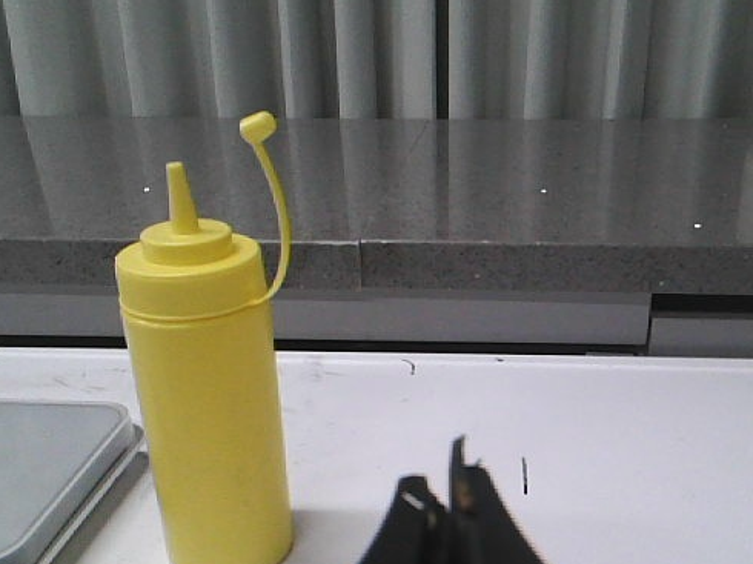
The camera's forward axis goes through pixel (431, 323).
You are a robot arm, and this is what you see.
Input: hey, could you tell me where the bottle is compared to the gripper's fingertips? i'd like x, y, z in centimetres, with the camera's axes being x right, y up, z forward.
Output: (-10.1, 4.3, 19.7)
